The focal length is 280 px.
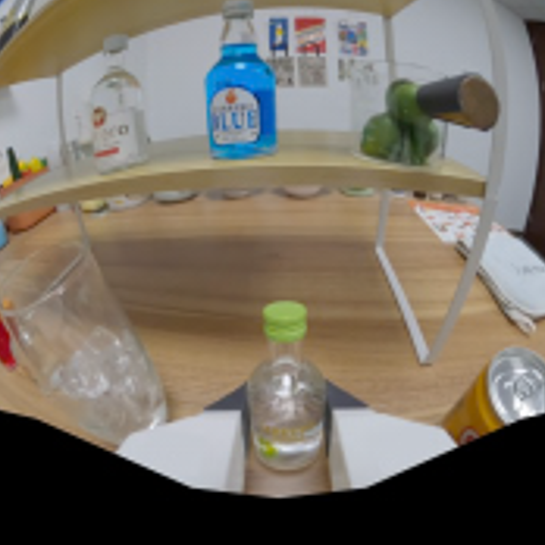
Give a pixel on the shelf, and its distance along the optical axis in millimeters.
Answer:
(242, 167), 122 millimeters

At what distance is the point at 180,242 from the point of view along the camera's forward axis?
0.405m

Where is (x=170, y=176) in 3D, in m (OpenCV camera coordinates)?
(-0.052, -0.048, 0.127)

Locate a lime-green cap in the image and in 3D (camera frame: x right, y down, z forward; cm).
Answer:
[286, 321], at (0.5, 1.8, 9.8)

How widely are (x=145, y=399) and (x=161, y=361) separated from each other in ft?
0.311

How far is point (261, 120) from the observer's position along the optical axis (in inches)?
4.91

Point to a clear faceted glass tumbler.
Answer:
[76,346]

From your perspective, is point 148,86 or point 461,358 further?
point 148,86

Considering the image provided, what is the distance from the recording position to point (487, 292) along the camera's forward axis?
0.870ft

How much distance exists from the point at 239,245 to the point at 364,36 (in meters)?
1.903

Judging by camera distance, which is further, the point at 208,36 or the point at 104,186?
the point at 208,36

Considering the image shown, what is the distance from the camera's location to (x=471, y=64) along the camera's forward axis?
3.802 ft

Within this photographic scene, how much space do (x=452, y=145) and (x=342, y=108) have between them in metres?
0.929

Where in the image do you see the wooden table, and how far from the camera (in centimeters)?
(242, 277), 32.3 centimeters

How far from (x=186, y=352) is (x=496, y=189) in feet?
0.860

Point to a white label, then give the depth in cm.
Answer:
(117,120), 12.6 cm

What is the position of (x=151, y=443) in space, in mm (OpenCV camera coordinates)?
(-40, 58, 71)

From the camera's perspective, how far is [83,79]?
89.3cm

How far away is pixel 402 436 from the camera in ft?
0.232

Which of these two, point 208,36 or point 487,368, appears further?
point 208,36

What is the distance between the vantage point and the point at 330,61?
1395 millimetres

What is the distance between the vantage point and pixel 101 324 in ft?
0.339
